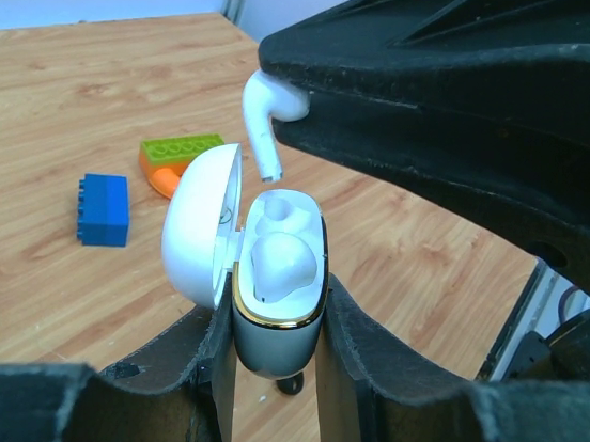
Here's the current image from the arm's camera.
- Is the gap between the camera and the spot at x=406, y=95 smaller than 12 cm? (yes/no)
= yes
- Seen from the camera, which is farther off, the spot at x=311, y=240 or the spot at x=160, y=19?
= spot at x=160, y=19
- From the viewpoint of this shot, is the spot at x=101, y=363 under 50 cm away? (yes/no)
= yes
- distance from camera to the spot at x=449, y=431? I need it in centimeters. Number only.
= 4.3
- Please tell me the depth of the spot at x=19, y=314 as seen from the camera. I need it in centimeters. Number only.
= 35.1
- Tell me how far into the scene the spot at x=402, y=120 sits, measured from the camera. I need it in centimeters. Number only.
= 11.7
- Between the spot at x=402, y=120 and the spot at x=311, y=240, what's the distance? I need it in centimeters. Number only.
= 3.8
